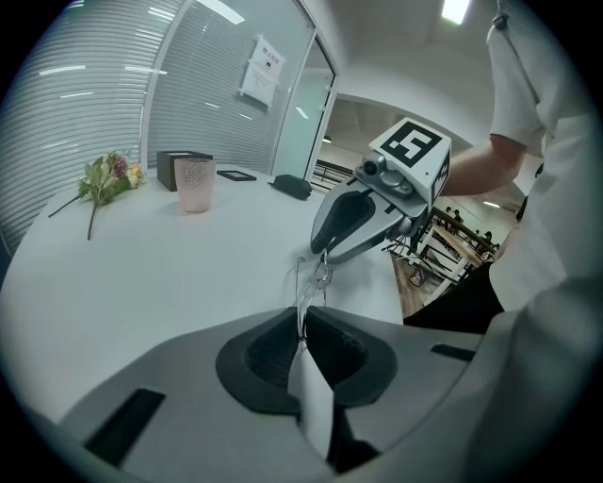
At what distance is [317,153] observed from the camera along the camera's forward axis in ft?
6.976

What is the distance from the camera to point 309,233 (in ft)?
0.969

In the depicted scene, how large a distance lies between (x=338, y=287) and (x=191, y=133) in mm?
983

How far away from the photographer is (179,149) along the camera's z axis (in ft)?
1.776

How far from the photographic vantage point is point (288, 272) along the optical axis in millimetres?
184

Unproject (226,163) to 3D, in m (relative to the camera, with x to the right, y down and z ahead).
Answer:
(-0.519, -0.536, 0.867)

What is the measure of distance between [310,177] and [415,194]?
2.426 meters

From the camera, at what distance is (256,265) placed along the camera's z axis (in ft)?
0.583

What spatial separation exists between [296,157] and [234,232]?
1883 mm

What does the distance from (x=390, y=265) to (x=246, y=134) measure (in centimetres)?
119.0

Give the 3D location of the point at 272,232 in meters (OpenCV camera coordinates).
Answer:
(-0.051, -0.013, 0.260)

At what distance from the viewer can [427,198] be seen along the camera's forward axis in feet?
0.386

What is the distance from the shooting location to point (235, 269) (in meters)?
0.162

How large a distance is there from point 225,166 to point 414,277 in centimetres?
242.6

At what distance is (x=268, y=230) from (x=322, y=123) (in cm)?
245.1

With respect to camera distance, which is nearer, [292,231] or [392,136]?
[392,136]

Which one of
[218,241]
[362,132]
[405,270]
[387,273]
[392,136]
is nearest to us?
[392,136]

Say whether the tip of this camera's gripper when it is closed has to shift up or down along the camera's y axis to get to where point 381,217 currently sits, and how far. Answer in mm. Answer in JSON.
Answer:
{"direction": "up", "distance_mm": 79}

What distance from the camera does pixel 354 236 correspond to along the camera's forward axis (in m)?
0.150

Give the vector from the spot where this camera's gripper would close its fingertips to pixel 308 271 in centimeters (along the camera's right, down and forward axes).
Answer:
(0.4, -0.9, 8.7)

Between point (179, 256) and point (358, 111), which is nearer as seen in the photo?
point (179, 256)

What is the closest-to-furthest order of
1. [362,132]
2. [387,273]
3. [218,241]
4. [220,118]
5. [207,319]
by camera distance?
[207,319] < [218,241] < [387,273] < [220,118] < [362,132]

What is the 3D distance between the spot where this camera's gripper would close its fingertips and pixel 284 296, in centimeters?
4.8

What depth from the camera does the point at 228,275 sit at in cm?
15.1

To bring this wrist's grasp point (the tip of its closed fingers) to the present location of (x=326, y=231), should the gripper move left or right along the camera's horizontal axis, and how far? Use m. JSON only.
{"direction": "right", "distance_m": 0.024}

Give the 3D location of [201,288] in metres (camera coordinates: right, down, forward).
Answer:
(-0.102, 0.050, 0.126)
